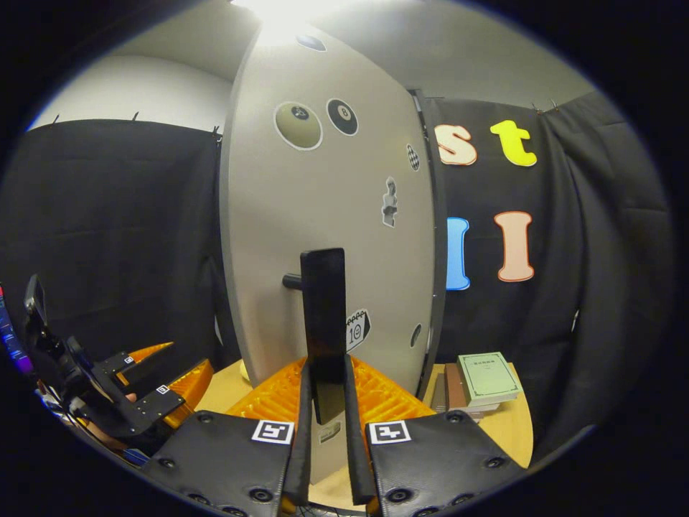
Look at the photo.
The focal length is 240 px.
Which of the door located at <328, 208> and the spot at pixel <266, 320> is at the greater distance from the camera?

door located at <328, 208>

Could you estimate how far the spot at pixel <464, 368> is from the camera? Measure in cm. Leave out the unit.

58.0

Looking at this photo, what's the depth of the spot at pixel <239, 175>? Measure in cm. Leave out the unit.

11.8

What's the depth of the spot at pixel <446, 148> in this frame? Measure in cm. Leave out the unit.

77.0

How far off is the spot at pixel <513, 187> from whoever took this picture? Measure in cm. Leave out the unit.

71.5

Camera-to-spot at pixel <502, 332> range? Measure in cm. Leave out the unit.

76.5

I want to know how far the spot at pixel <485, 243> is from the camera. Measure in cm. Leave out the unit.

77.0

